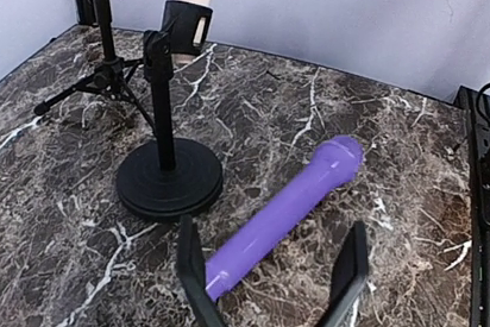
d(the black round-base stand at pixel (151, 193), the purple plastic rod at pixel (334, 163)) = 18.0 cm
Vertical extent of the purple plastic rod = 4.7 cm
